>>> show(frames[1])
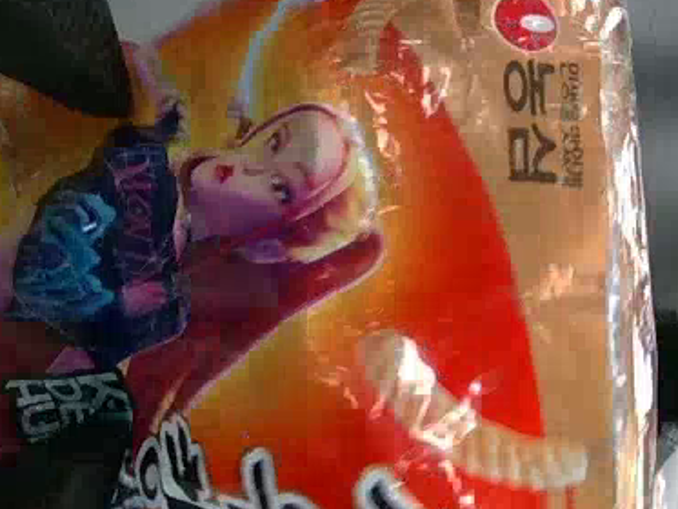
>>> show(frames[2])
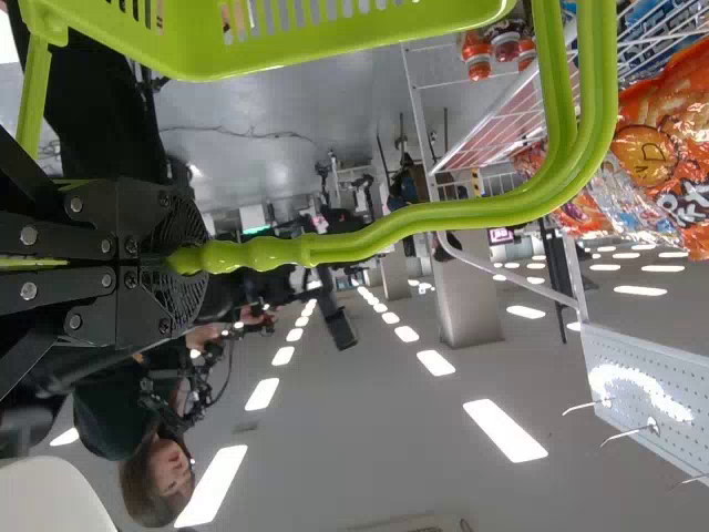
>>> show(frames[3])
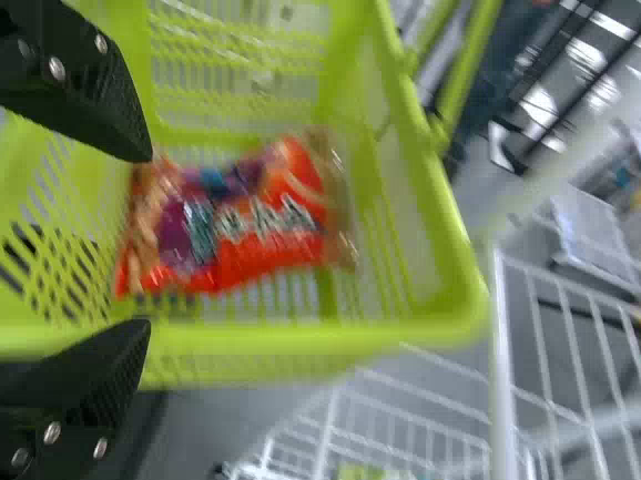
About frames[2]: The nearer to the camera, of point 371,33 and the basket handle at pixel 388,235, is the basket handle at pixel 388,235.
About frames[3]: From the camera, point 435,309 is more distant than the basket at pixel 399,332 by 43mm.
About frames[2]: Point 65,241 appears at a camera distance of 128mm.
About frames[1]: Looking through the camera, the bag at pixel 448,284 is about 131mm away.
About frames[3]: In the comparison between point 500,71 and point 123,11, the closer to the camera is point 123,11.
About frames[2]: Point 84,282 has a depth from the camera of 135mm.
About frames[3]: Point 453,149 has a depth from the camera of 2118mm.
